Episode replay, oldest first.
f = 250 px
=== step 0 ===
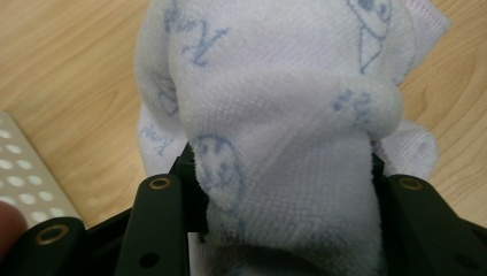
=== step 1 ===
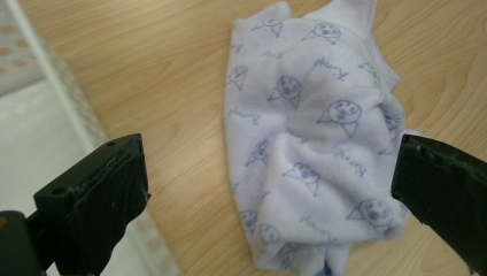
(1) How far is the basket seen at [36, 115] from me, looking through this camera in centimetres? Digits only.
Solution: 21.7
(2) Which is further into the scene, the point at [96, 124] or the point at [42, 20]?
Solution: point at [42, 20]
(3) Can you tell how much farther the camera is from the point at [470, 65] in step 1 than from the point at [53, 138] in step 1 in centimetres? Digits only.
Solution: 7.1
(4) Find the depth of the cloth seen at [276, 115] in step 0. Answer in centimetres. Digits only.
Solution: 5.6
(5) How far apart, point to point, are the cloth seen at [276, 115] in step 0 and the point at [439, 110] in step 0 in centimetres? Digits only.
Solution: 20.8
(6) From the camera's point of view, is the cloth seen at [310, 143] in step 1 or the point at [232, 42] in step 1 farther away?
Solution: point at [232, 42] in step 1
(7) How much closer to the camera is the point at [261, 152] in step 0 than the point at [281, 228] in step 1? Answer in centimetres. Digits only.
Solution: 11.6
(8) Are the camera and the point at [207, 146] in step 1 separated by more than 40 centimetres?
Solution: nope
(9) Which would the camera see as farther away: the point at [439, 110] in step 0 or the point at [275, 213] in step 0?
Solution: point at [439, 110] in step 0
